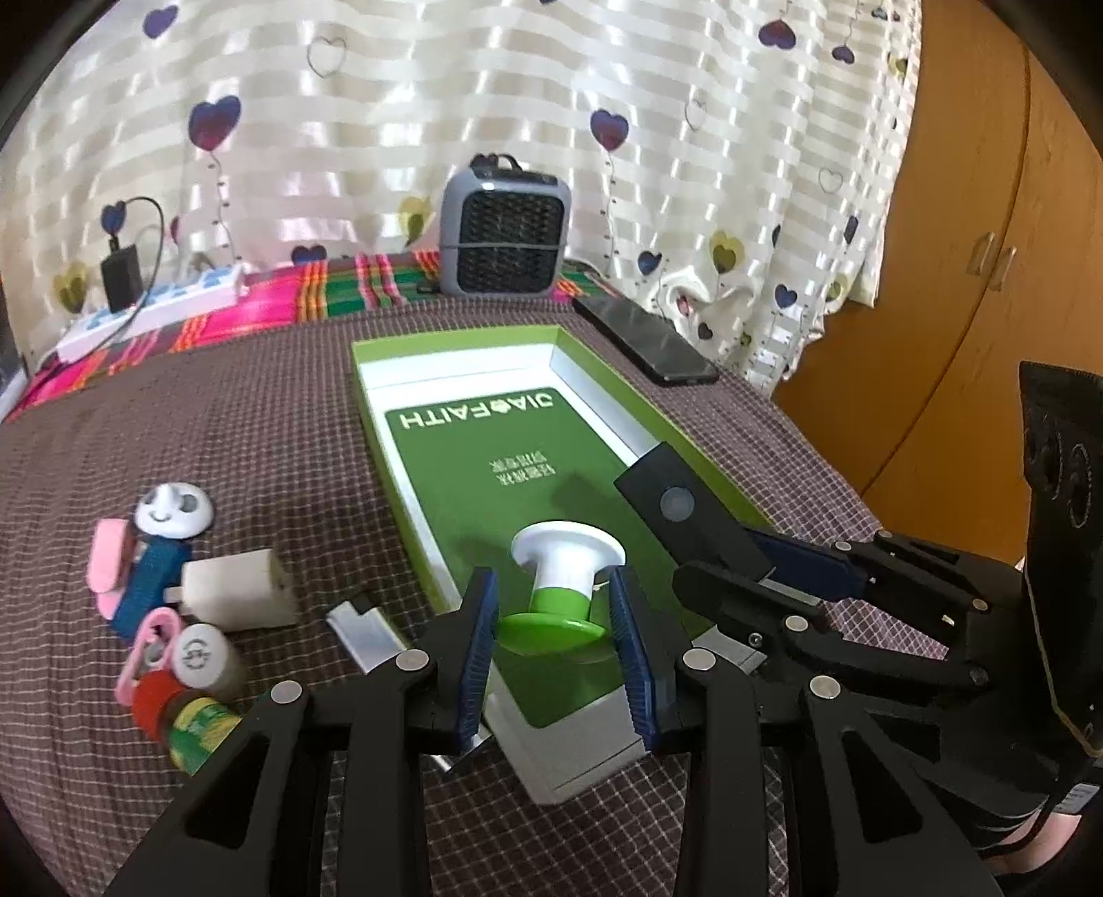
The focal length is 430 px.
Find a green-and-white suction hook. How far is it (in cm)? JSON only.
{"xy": [569, 555], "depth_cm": 10.4}
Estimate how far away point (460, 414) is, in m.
0.24
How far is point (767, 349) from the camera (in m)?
0.77
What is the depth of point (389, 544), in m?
0.17
